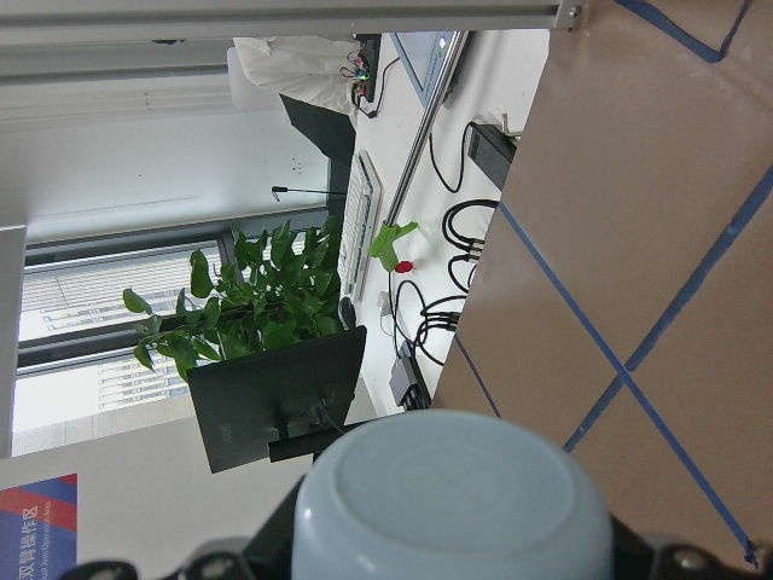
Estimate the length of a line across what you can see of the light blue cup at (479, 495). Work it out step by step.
Real span ≈ 6.1 cm
Edge pixels: (298, 495), (599, 495)
Span in the image = 599 - 298 = 301 px
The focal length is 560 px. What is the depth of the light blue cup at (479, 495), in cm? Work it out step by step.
Distance from the camera = focal length * real span / span in the image = 560 * 6.1 / 301 = 11.3 cm
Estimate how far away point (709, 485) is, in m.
0.424
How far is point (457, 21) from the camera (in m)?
0.418
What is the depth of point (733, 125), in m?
0.355
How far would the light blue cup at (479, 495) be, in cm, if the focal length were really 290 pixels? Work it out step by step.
Distance from the camera = focal length * real span / span in the image = 290 * 6.1 / 301 = 5.9 cm
